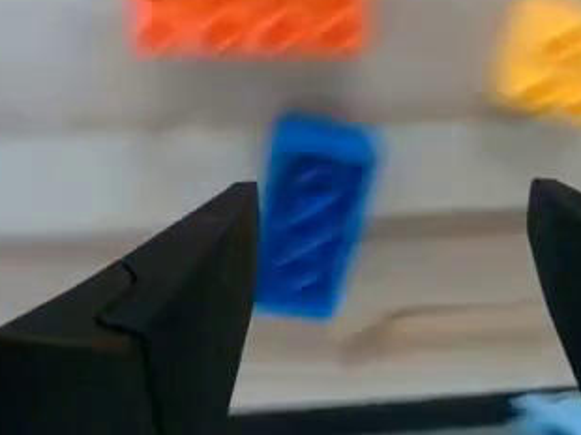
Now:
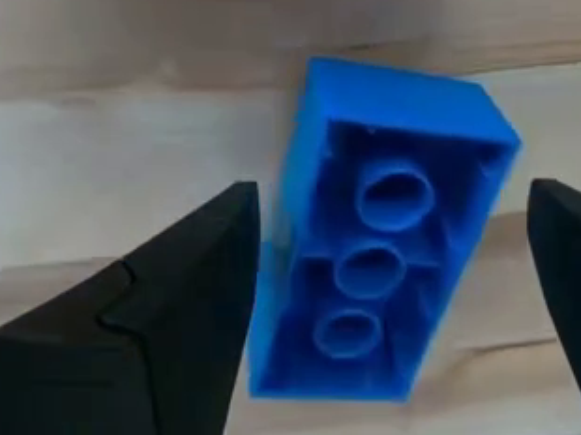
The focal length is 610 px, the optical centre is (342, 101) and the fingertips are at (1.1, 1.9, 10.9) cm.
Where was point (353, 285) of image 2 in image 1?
[294, 245]
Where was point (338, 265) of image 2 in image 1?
[285, 233]
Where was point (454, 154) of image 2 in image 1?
[340, 166]
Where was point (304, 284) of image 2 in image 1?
[271, 244]
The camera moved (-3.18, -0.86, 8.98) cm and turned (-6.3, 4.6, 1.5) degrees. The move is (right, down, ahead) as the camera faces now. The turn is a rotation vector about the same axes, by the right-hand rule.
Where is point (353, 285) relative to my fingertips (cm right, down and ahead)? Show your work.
Same point in image 1: (294, 245)
Lens distortion: small
With the camera's turn undone = (294, 245) rotated by (6.3, -4.6, -1.5) degrees = (249, 178)
Shift in y = 178 - 285 = -107 px
Pixels from centre = 178 - 101 = 77 px
Depth = (focal length * move down - pixels from centre * move ahead) / shift = (610 * (-0.86) - 77 * 8.98) / (-107) = (-524.6 - 691.46) / (-107) = -1216.06 / (-107) = 11.4 cm
Right of the camera = (x - centre x) * depth / focal length = (353 - 342) * 11.4 / 610 = 0.2 cm
Down from the camera = (y - centre y) * depth / focal length = (285 - 101) * 11.4 / 610 = 3.4 cm
From the fingertips = (right, down, depth) - fingertips = (0.2, 3.4, 11.4) - (1.1, 1.9, 10.9) = (-0.9, 1.5, 0.5) cm
Would the fingertips close on that exact spot? maybe
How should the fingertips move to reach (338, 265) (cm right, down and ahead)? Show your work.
Same point in image 1: (285, 233)
Lens distortion: small
With the camera's turn undone = (285, 233) rotated by (6.3, -4.6, -1.5) degrees = (239, 167)
Shift in x = 239 - 338 = -99 px
Pixels from centre = 239 - 342 = -103 px
Depth = (focal length * move right - pixels from centre * move ahead) / shift = (610 * (-3.18) - (-103) * 8.98) / (-99) = (-1939.8 - (-924.94)) / (-99) = -1014.86 / (-99) = 10.3 cm
Right of the camera = (x - centre x) * depth / focal length = (338 - 342) * 10.3 / 610 = -0.1 cm
Down from the camera = (y - centre y) * depth / focal length = (265 - 101) * 10.3 / 610 = 2.8 cm
From the fingertips = (right, down, depth) - fingertips = (-0.1, 2.8, 10.3) - (1.1, 1.9, 10.9) = (-1.2, 0.9, -0.6) cm
Would the fingertips close on that exact spot? yes
